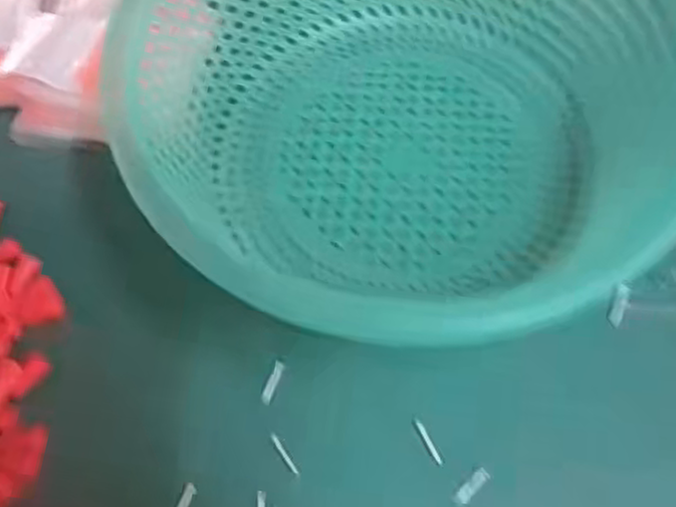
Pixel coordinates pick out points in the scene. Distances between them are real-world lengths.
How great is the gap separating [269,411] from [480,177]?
170 millimetres

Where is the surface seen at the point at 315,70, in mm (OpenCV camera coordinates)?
(-14, -113, 458)

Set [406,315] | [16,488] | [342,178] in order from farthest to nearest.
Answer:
[342,178]
[16,488]
[406,315]

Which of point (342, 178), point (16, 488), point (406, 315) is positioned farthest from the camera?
point (342, 178)

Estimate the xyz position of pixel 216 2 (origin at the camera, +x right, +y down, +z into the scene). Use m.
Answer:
(-0.067, -0.138, 0.406)

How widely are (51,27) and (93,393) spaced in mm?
223

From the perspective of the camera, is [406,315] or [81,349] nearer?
[406,315]

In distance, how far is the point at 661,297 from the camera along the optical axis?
0.389 metres

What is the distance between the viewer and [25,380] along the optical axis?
1.226ft

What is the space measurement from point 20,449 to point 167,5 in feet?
0.746

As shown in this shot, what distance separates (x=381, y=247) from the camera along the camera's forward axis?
401 mm

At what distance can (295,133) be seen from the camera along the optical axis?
0.436 meters

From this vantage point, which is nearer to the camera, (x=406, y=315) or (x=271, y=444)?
(x=406, y=315)

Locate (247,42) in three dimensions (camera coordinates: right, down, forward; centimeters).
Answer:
(-5.4, -12.5, 44.0)

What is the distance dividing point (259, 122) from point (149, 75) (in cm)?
9.4

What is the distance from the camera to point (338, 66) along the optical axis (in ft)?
1.508

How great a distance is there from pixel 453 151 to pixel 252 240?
12.4 cm

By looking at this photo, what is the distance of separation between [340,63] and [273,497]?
0.835 feet

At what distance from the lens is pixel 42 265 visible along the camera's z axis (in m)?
0.407

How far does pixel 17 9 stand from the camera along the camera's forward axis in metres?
0.474

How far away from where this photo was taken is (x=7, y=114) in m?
0.451

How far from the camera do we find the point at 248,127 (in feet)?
1.439

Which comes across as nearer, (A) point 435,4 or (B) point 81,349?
(B) point 81,349
